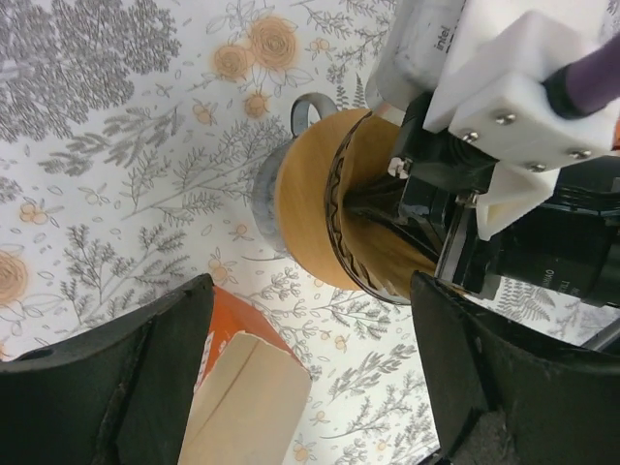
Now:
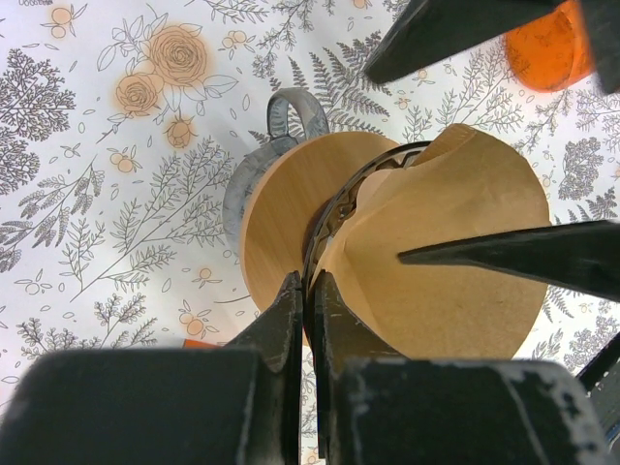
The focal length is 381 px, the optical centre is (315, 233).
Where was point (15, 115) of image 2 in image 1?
[127, 46]
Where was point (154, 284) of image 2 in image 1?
[197, 226]
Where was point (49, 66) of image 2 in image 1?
[168, 15]
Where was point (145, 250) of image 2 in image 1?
[198, 194]
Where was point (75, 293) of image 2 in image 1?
[127, 213]
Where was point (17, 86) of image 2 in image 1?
[137, 23]
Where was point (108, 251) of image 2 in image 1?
[167, 185]
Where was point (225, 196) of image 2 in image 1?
[274, 168]
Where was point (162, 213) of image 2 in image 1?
[221, 167]
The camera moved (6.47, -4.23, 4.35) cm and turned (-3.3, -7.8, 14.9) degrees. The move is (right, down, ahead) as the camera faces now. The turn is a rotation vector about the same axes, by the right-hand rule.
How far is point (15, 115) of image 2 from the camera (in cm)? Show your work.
Match in image 1: (127, 46)
Lens distortion: small
With the camera's turn undone = (127, 46) rotated by (3.3, 7.8, -14.9) degrees = (142, 78)
Parallax in x = 142 - 15 = 127 px
Pixels from centre = 142 - 315 = -173 px
Depth = (focal length * move right - pixels from centre * move ahead) / parallax = (381 * 6.47 - (-173) * 4.35) / 127 = (2465.07 - (-752.55)) / 127 = 3217.62 / 127 = 25.3 cm
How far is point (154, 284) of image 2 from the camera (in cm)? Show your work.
Match in image 1: (197, 226)
Lens distortion: small
With the camera's turn undone = (197, 226) rotated by (3.3, 7.8, -14.9) degrees = (251, 228)
Parallax in x = 251 - 154 = 97 px
Pixels from centre = 251 - 315 = -64 px
Depth = (focal length * move right - pixels from centre * move ahead) / parallax = (381 * 6.47 - (-64) * 4.35) / 97 = (2465.07 - (-278.4)) / 97 = 2743.47 / 97 = 28.3 cm
